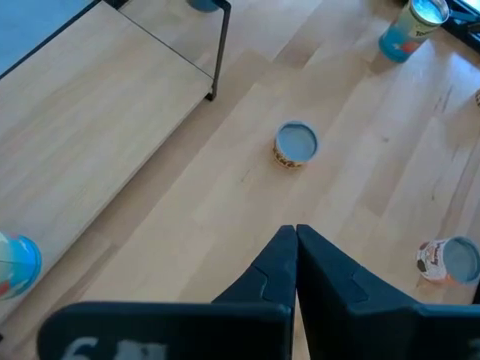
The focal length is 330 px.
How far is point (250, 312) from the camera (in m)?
0.04
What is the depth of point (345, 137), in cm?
52.6
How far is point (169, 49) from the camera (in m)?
0.45
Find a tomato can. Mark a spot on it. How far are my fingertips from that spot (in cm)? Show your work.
Where the fingertips would meet: pixel (291, 239), depth ≈ 11.0 cm
Tomato can: pixel (449, 256), depth ≈ 44.5 cm
Forward = object depth - fingertip depth = 44.5 - 11.0 = 33.5 cm
Right of the fingertips ≈ 25.0 cm
Down from the fingertips ≈ 8.3 cm
Total distance = √(forward² + right² + down²) = √(33.5² + 25.0² + 8.3²) = 42.6 cm
